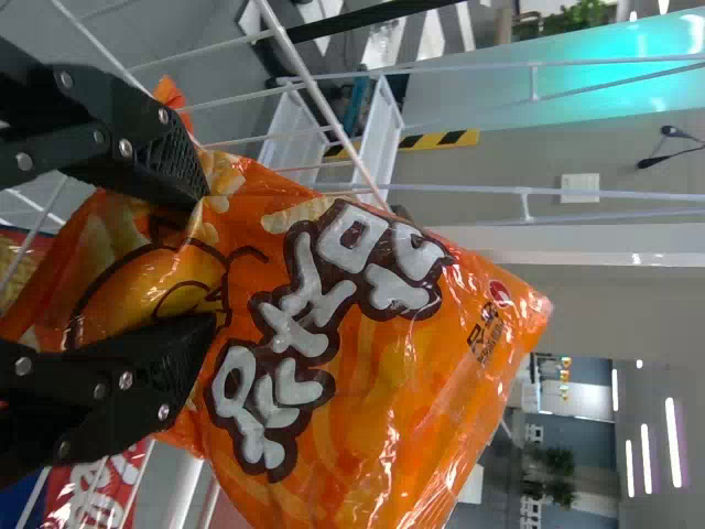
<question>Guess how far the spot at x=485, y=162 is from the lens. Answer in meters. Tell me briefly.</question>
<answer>Along the camera's viewing axis, the spot at x=485, y=162 is 1.705 m out.</answer>
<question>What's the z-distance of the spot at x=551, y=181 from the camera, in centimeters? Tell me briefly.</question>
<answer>The spot at x=551, y=181 sits 154.8 cm from the camera.</answer>
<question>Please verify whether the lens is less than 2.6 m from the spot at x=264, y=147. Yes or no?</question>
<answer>Yes</answer>
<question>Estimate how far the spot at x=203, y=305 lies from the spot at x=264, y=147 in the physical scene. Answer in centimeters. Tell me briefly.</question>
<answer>The real-world distance between the spot at x=264, y=147 and the spot at x=203, y=305 is approximately 167.0 cm.</answer>
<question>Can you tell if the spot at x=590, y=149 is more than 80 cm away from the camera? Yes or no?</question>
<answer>Yes</answer>
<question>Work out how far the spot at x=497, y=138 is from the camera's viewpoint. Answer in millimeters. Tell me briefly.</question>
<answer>From the lens, the spot at x=497, y=138 is about 1725 mm away.</answer>
